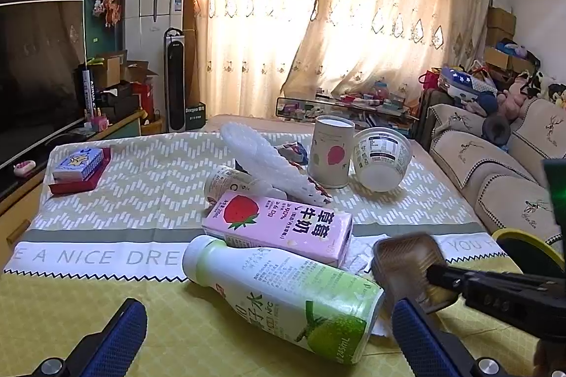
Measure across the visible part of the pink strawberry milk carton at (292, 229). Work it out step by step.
Physical size ≈ 12.0 cm
Edge pixels: (209, 213), (348, 240)
Size in the image = √((348 − 209)² + (240 − 213)²) = 142 px
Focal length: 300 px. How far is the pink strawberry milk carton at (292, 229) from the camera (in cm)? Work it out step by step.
Depth = focal length × physical size / size in the image = 300 × 12.0 / 142 = 25.4 cm
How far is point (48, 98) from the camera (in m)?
1.34
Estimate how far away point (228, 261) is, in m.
0.21
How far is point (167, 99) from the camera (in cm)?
223.6
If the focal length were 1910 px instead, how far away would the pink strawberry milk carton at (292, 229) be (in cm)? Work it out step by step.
Depth = focal length × physical size / size in the image = 1910 × 12.0 / 142 = 161.4 cm
